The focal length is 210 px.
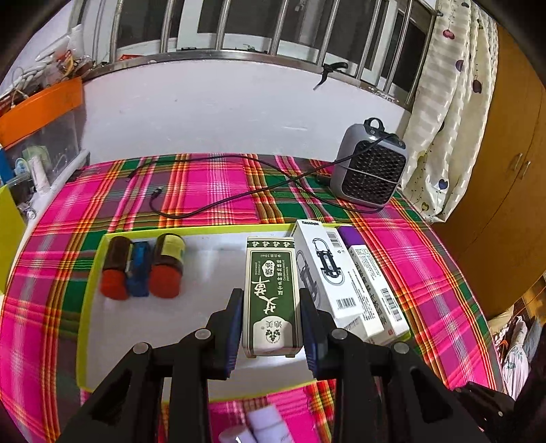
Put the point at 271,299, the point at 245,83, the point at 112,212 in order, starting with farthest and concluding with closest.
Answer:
the point at 245,83 → the point at 112,212 → the point at 271,299

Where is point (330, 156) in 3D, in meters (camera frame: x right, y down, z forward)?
(0.202, -0.282, 0.652)

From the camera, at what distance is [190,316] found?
165mm

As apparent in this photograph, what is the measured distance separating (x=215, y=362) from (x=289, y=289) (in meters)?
0.06

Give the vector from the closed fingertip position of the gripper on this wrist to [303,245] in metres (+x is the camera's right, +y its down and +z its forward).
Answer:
(0.031, -0.028, 0.062)

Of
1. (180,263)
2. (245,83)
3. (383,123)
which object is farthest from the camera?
(383,123)

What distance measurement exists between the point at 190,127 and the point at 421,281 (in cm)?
60.6

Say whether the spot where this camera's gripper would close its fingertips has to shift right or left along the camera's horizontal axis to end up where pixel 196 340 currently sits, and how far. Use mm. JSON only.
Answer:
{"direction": "left", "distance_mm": 29}

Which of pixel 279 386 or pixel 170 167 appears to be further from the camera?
pixel 170 167

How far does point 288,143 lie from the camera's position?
586mm

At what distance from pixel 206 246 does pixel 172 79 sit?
0.46 meters

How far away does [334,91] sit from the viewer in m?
0.48

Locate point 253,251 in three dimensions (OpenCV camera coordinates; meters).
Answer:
(-0.010, 0.008, 0.126)

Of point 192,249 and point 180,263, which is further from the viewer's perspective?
point 192,249

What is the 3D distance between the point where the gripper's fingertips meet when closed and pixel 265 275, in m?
0.02

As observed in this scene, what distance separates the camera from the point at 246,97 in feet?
1.49

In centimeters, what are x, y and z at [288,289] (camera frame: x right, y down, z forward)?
(1.0, 2.8, 11.2)

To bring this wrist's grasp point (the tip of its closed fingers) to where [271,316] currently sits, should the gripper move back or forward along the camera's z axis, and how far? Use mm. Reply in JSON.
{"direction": "back", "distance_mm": 29}

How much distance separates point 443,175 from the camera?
55.3 centimetres

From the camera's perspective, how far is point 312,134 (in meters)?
0.58

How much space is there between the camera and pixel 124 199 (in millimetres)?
256

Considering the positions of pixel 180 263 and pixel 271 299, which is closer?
pixel 271 299

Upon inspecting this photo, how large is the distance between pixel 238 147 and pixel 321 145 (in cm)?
26.9

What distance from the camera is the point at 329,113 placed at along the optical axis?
53.8cm

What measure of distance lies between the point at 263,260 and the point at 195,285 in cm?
9.7

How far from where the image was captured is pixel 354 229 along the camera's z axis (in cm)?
22.9

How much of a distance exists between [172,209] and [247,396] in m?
0.23
